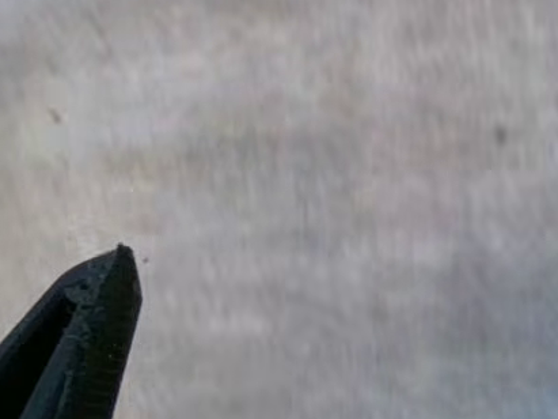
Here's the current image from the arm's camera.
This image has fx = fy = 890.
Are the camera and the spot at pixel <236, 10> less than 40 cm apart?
Yes
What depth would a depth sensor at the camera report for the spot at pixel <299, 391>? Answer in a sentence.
It's 35.4 cm away.
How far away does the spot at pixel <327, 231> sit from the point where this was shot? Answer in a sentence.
It's 33.2 cm away.
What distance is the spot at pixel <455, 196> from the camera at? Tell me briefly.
31.6 cm from the camera.
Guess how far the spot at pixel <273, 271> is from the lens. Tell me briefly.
34.2 cm from the camera.
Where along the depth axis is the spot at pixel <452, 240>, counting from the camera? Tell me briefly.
Roughly 32.1 cm from the viewpoint.
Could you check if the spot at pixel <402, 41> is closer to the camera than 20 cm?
No
